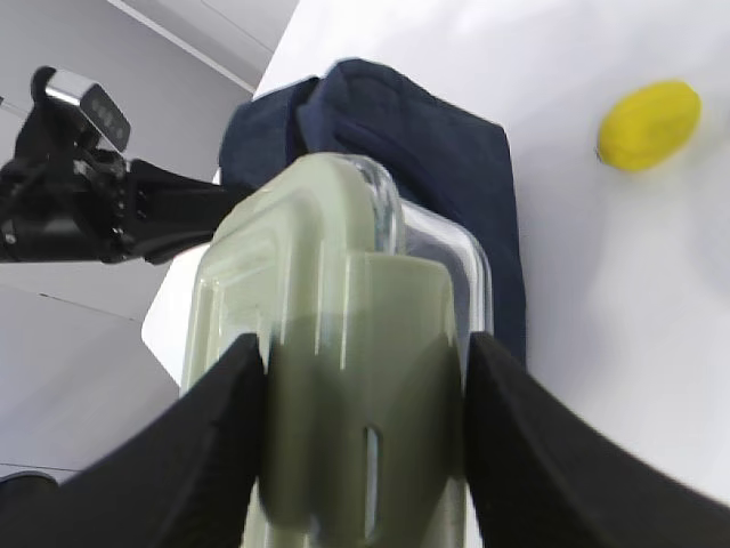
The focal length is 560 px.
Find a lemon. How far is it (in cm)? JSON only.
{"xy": [650, 125], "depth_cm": 36.2}
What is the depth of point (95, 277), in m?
1.597
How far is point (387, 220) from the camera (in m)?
0.114
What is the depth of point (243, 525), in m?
0.098
